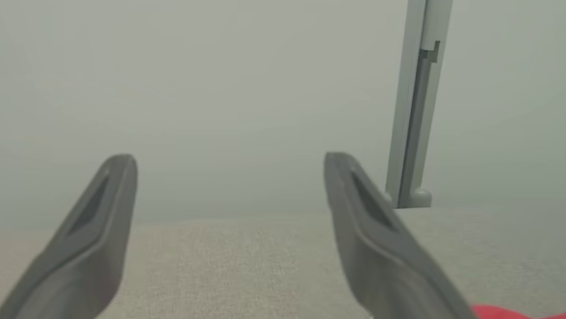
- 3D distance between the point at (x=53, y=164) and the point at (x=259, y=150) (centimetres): 32.9
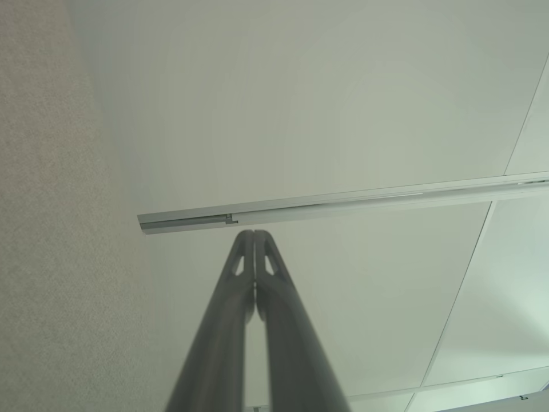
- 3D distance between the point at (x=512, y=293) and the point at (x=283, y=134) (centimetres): 106.3
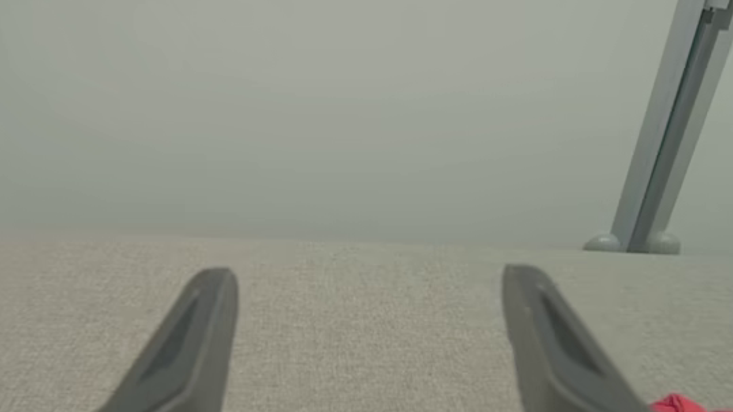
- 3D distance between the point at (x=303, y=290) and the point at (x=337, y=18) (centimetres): 34.6
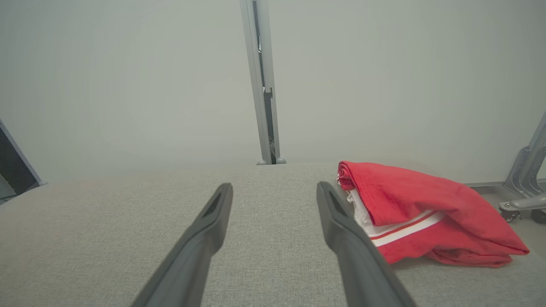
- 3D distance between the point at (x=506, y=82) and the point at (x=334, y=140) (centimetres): 59.4
